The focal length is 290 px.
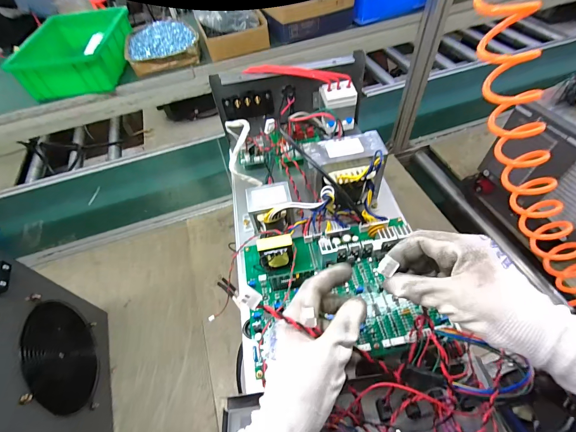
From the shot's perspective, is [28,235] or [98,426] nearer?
[98,426]

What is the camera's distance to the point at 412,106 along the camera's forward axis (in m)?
0.835

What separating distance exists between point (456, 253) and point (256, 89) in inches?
17.66

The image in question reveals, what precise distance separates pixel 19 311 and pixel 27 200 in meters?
0.756

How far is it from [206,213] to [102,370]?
45.6cm

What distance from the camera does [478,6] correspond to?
0.337 m

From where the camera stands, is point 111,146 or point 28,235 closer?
point 28,235

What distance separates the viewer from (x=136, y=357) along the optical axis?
67.2 centimetres

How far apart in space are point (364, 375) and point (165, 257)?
650mm

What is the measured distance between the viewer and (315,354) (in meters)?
0.220

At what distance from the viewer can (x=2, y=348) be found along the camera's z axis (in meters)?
0.422

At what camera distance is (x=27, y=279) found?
49.7 cm

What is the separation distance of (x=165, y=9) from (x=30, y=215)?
850mm

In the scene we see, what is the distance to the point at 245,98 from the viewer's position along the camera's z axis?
0.538 m

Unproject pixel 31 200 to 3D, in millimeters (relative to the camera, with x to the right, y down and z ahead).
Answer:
(-895, -55, 1012)

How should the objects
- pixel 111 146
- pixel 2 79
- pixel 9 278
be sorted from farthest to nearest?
pixel 111 146, pixel 2 79, pixel 9 278

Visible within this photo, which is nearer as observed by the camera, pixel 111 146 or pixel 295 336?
pixel 295 336

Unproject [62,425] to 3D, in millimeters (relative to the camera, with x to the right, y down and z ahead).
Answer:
(-383, 355, 492)

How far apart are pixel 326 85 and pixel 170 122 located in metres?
0.876

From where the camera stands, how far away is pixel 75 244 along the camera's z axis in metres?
0.889

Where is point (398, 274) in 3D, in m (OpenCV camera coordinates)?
(0.098, 0.051, 0.256)

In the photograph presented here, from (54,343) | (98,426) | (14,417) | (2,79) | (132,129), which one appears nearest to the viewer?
(14,417)

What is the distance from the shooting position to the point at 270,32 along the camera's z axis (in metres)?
0.629
